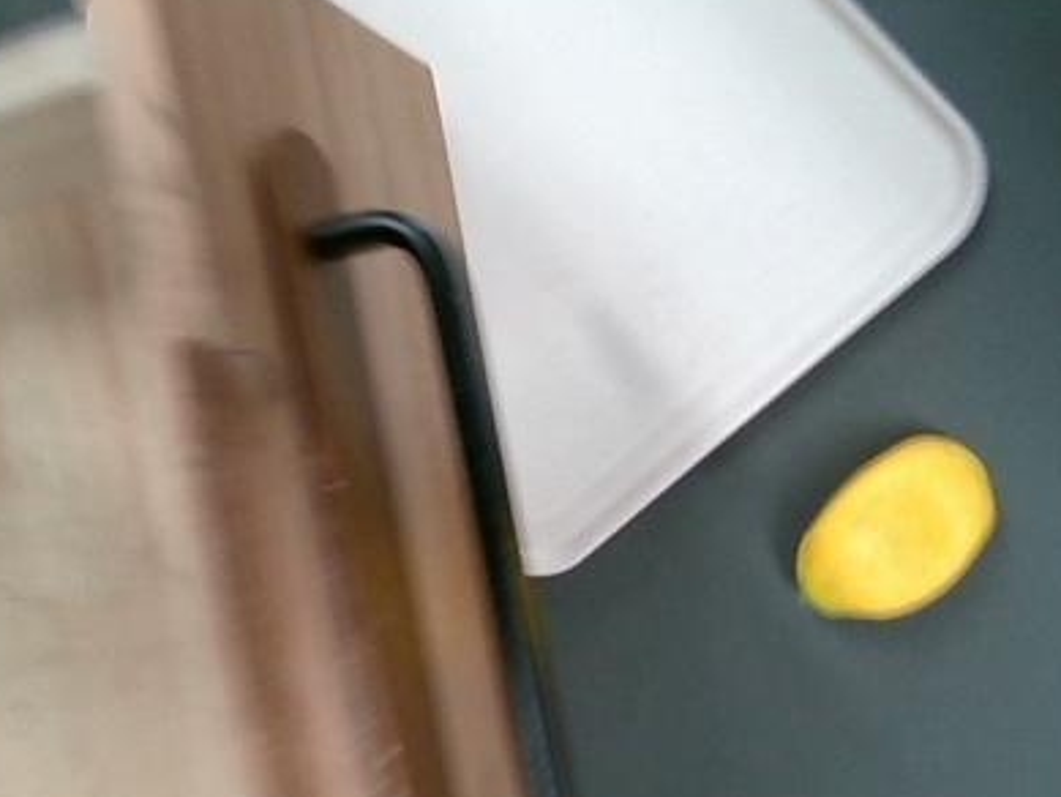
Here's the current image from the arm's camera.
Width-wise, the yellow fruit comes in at six centimetres.
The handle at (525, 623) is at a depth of twenty-one centimetres.
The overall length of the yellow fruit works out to nine centimetres.
